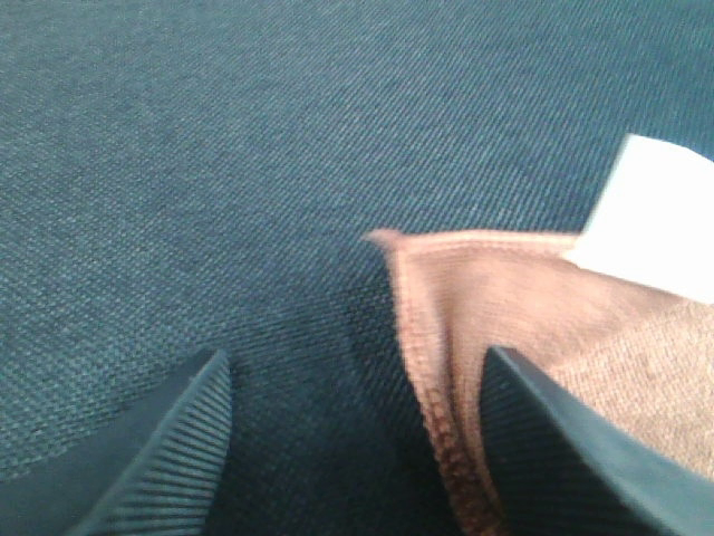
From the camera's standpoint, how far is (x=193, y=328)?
0.14 metres

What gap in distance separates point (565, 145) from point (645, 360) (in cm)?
7.3

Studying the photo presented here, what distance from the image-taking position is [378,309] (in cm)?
14.7

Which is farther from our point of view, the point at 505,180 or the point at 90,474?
the point at 505,180

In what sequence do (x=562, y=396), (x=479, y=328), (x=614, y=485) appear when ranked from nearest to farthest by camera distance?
1. (x=614, y=485)
2. (x=562, y=396)
3. (x=479, y=328)

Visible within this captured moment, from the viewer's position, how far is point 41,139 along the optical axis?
183 mm

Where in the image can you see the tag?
(659, 218)

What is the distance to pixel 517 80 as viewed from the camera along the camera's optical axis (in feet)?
0.63

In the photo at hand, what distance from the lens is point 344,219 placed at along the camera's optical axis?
0.535 ft

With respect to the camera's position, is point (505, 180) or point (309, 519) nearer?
point (309, 519)

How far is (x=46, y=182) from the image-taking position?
0.17 m

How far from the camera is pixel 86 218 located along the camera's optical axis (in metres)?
0.16

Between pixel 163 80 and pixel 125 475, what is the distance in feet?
0.52

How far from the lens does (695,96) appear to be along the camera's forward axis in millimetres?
187

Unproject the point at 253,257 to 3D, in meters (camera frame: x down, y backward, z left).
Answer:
(0.004, -0.159, 0.029)

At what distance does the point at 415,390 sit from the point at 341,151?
8.1cm

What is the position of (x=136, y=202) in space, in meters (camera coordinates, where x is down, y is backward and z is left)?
(-0.012, -0.167, 0.066)

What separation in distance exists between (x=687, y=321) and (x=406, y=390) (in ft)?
0.23
